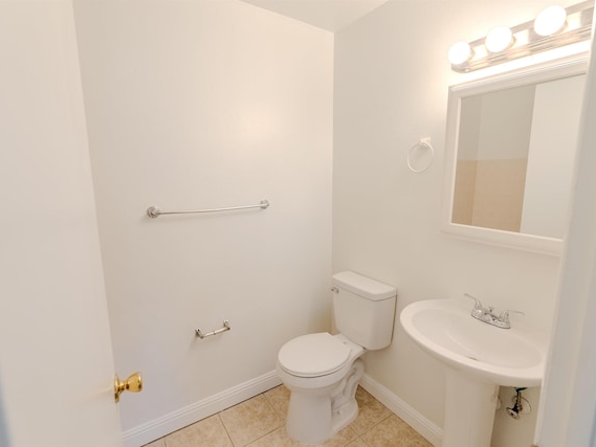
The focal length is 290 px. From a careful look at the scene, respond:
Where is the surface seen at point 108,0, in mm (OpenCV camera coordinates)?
(-838, -989, 1328)

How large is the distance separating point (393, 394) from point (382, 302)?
0.62 m

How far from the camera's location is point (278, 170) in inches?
74.3

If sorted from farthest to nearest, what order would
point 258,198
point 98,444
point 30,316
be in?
point 258,198 → point 98,444 → point 30,316

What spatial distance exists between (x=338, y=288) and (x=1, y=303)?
5.92ft

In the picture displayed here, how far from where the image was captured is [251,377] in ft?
6.43

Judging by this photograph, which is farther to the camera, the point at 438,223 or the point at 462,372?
the point at 438,223

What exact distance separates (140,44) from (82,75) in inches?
12.0

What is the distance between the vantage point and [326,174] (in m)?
2.10

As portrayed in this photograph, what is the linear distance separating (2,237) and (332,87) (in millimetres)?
2084

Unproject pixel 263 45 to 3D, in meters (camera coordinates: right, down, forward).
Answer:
(-0.20, -1.05, 1.73)

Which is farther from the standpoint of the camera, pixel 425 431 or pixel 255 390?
pixel 255 390

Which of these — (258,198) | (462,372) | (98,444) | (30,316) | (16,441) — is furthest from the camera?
(258,198)

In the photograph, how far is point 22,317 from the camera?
0.84 ft

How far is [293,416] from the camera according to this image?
163 cm

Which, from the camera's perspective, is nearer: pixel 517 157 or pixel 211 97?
pixel 517 157

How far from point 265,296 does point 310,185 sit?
0.81m

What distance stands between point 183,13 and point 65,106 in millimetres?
1280

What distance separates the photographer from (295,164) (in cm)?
195

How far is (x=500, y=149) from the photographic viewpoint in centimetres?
121

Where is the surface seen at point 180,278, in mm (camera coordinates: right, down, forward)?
(-646, 307, 1643)

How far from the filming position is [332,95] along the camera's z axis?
2.03 m

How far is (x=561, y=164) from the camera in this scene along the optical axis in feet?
3.39
